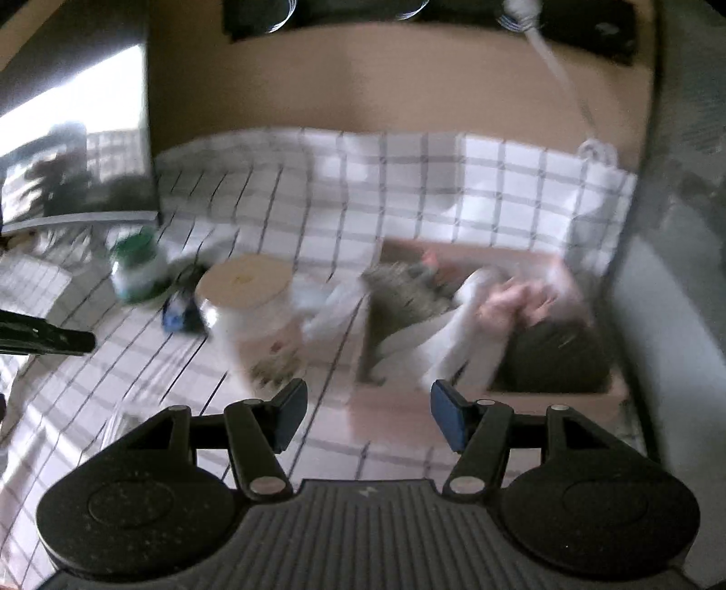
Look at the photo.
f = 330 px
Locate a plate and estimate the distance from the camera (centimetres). not in view
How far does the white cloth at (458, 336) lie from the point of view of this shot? around 23.3 cm
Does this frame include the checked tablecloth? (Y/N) Y
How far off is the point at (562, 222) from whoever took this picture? around 32.8 cm
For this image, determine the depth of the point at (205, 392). around 27.2 cm
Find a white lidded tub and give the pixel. (249, 309)
